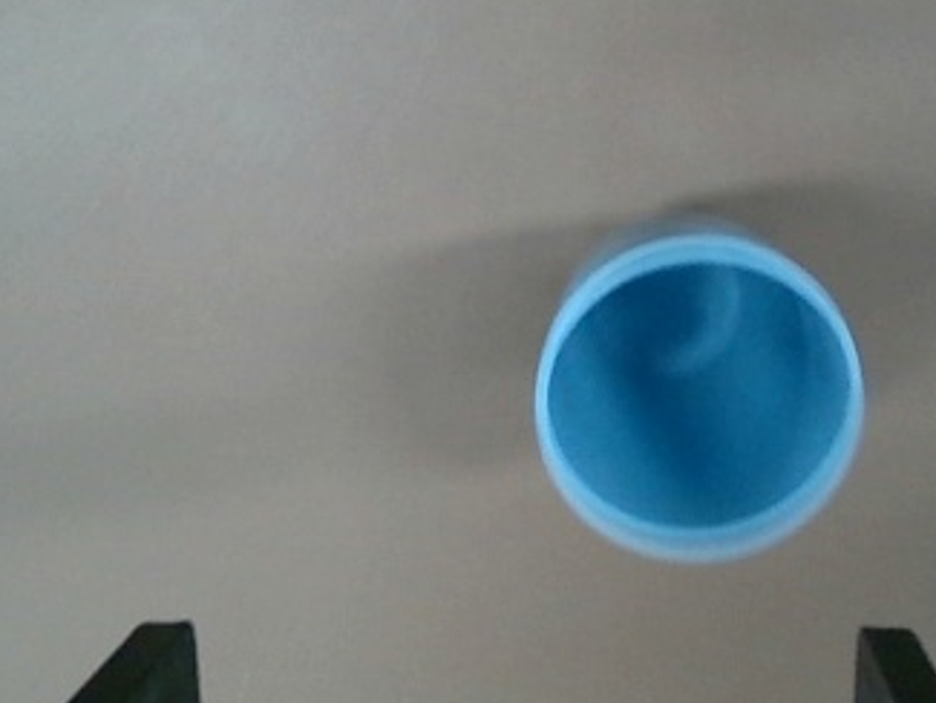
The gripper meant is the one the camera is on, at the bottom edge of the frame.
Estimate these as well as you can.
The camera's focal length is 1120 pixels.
Operator: I need to center on the blue cup at pixel (698, 375). Shift left or right?
Options: left | right
Robot: right
Operator: The blue cup at pixel (698, 375): how far in front of the fingers, along the direction the hand points?
Options: 0.348 meters | 0.194 meters
Robot: 0.194 meters
Operator: From the gripper's perspective, how far above or below its aim is the blue cup at pixel (698, 375)?
Robot: Up by 0.012 meters.
